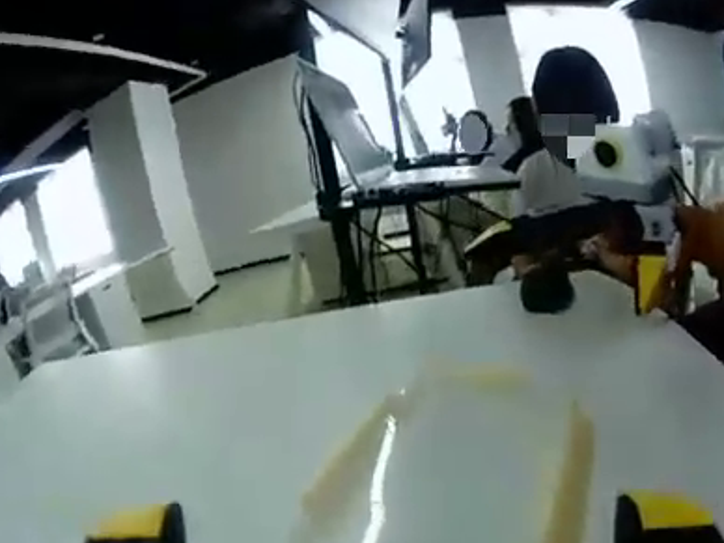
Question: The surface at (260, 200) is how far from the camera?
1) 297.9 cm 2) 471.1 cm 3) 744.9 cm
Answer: 2)

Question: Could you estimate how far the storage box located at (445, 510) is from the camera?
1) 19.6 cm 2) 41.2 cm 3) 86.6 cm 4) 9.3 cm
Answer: 1)

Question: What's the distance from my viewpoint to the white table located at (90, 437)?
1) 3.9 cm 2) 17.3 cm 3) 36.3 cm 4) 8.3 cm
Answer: 3)

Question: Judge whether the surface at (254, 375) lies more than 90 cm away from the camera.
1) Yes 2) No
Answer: 2)

